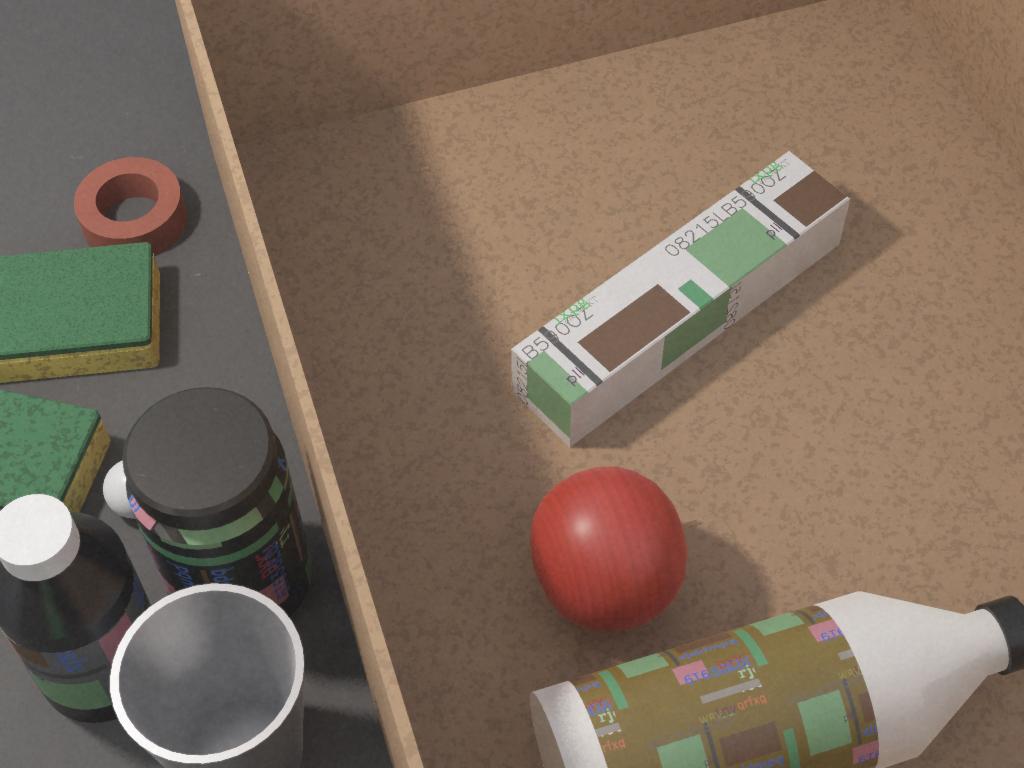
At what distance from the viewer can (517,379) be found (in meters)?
0.762

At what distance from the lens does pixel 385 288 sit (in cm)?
81.3

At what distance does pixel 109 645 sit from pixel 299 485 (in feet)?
0.453

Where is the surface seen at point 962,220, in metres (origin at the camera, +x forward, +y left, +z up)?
(0.831, -0.230, 0.084)

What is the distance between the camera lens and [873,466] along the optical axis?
0.752 metres

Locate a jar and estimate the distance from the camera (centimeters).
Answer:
(217, 496), 62.1 centimeters

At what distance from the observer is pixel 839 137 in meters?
0.864

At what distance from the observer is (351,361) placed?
0.788m

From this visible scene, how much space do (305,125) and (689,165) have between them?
0.206 metres

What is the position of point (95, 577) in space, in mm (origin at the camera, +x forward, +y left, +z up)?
(623, 160, -74)

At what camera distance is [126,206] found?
0.848m

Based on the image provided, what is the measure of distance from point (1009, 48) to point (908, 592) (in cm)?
29.2

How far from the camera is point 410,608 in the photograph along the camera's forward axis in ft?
2.347

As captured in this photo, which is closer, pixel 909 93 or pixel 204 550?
pixel 204 550

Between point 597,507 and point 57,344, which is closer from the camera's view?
point 597,507

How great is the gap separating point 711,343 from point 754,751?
0.782 feet

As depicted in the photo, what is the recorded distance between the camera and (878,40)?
0.903 m

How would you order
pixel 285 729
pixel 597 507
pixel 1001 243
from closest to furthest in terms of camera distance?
pixel 285 729, pixel 597 507, pixel 1001 243
